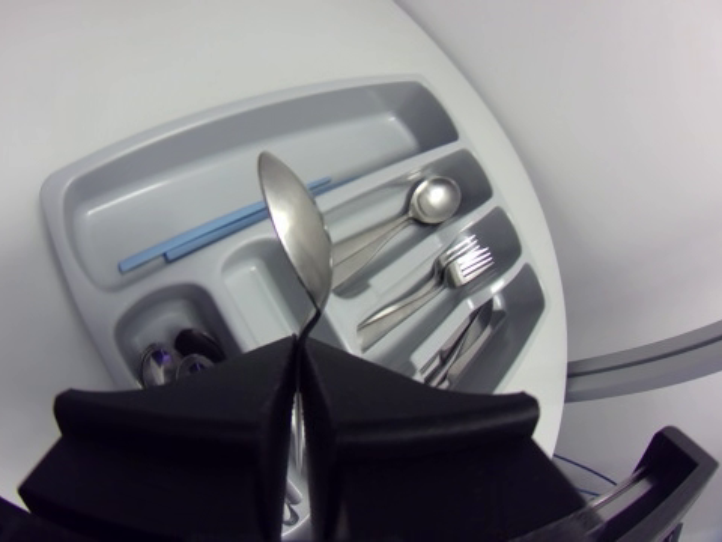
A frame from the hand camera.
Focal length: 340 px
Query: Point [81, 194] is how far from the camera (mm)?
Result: 148 mm.
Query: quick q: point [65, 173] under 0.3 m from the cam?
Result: Yep.
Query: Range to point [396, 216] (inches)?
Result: 12.1 in.
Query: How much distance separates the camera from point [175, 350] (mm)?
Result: 164 mm.
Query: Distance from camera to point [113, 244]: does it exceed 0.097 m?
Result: Yep.
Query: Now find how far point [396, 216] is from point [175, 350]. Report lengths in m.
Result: 0.216 m.
